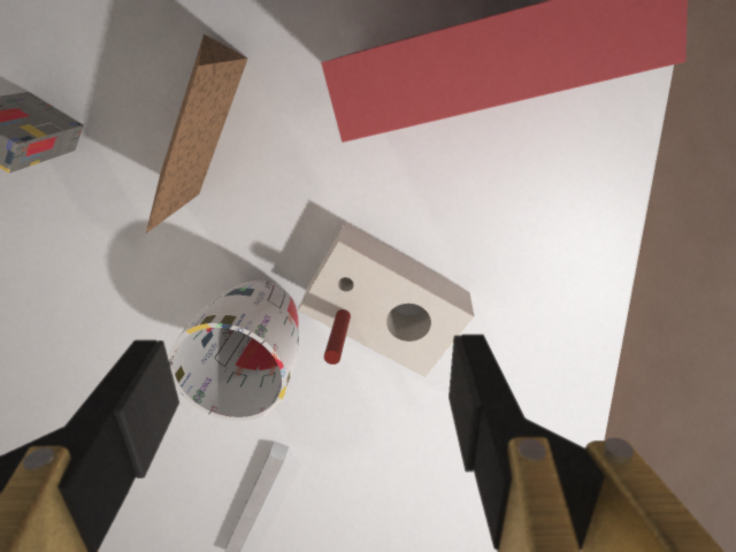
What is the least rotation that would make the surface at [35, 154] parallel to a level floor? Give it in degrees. 90 deg
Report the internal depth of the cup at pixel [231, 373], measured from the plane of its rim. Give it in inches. 3.2 inches
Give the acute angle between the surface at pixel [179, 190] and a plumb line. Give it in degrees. 0 deg
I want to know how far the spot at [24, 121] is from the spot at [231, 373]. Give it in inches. 8.5 inches
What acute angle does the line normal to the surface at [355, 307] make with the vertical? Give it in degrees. 1 deg
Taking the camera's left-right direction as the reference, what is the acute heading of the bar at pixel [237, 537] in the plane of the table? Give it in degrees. 67 deg
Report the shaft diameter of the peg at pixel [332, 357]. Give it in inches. 0.4 inches
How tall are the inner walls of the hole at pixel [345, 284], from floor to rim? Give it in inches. 0.5 inches
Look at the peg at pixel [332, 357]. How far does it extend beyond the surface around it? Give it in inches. 2.0 inches
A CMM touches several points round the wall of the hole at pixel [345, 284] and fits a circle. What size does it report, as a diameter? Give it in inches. 0.4 inches
